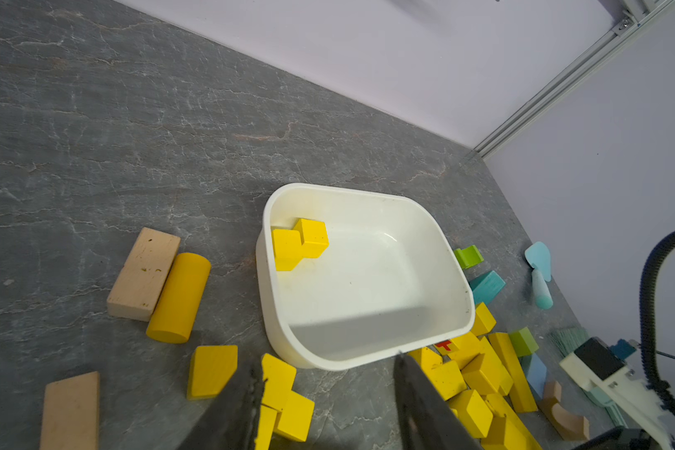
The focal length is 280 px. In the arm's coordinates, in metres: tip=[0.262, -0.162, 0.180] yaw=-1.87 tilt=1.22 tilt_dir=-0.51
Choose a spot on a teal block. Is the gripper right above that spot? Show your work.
Teal block: at (486, 287)
Spot straight below the gripper: (211, 423)
Gap right in the picture ~ 0.360 m
Gap up in the picture ~ 0.172 m
Picture right, in the arm's axes = (cos(yaw), sin(yaw)) = (cos(-1.87), sin(-1.87)) = (-0.295, -0.956)
Picture up, in the arm's axes = (-sin(yaw), cos(yaw)) = (0.956, -0.295)
Move = gap right * picture right + gap up * picture up = 0.360 * (-0.295, -0.956) + 0.172 * (0.956, -0.295) = (0.058, -0.395) m
Goal = tip + move = (0.262, -0.162) + (0.058, -0.395) = (0.320, -0.557) m
Distance to move = sqrt(0.058**2 + (-0.395)**2) = 0.399 m
Lined up (within 0.02 m)? 0.399 >= 0.02, so no
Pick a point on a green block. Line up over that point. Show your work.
Green block: at (468, 256)
Spot straight below the gripper: (211, 423)
Gap right in the picture ~ 0.356 m
Gap up in the picture ~ 0.227 m
Picture right, in the arm's axes = (cos(yaw), sin(yaw)) = (cos(-1.87), sin(-1.87)) = (-0.295, -0.956)
Picture up, in the arm's axes = (-sin(yaw), cos(yaw)) = (0.956, -0.295)
Move = gap right * picture right + gap up * picture up = 0.356 * (-0.295, -0.956) + 0.227 * (0.956, -0.295) = (0.112, -0.407) m
Goal = tip + move = (0.262, -0.162) + (0.112, -0.407) = (0.374, -0.569) m
Distance to move = sqrt(0.112**2 + (-0.407)**2) = 0.422 m
Already lined up (within 0.02 m)? 0.422 >= 0.02, so no
